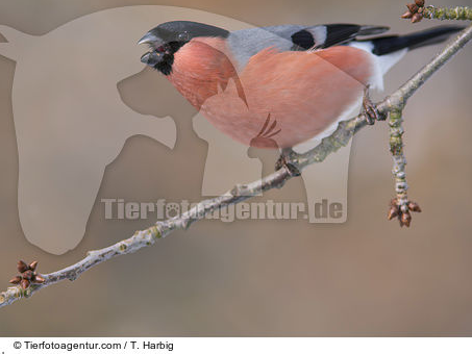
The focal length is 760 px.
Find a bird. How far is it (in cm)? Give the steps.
Location: (279, 74)
Edges: (142, 61), (461, 27)
Span in the image = √((461 - 142)² + (61 - 27)²) = 321 px
Actual span ≈ 14.8 cm
Depth = focal length · actual span / span in the image = 760 · 14.8 / 321 = 35.0 cm
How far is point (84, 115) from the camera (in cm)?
43.5
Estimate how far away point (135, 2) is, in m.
0.43
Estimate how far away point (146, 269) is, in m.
0.43
